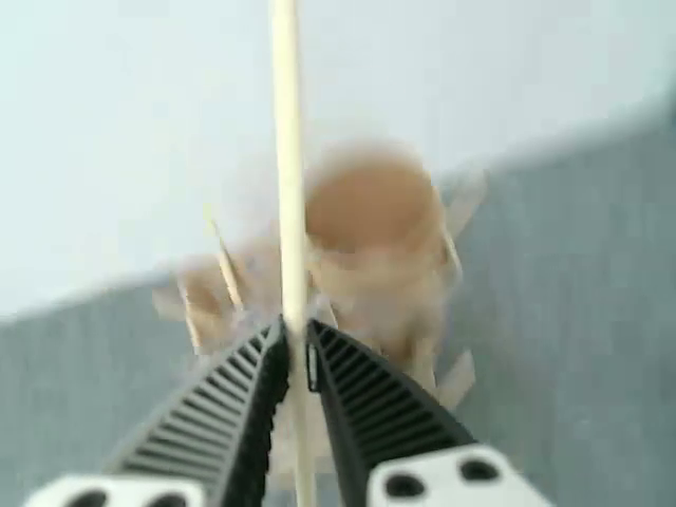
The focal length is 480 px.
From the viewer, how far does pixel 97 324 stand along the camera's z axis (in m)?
0.432

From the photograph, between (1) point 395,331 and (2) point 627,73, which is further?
(2) point 627,73

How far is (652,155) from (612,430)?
1.010 ft

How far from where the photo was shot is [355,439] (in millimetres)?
86

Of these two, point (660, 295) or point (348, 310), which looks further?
point (660, 295)

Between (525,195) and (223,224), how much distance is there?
1.003ft

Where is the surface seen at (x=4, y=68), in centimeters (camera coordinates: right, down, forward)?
(-23.1, -13.0, 33.0)

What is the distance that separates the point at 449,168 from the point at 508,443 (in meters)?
0.281

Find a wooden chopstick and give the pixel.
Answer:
[283, 158]

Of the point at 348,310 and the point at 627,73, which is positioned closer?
the point at 348,310

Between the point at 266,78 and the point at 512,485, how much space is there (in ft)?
1.217

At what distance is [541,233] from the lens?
1.487ft

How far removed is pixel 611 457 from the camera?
336 millimetres

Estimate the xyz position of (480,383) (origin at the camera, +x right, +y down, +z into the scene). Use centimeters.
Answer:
(11.2, 10.0, 37.2)

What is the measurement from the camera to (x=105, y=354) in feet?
1.355

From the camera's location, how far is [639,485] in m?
0.325

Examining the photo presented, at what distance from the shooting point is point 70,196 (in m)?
0.415

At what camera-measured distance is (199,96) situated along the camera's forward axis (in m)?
0.382
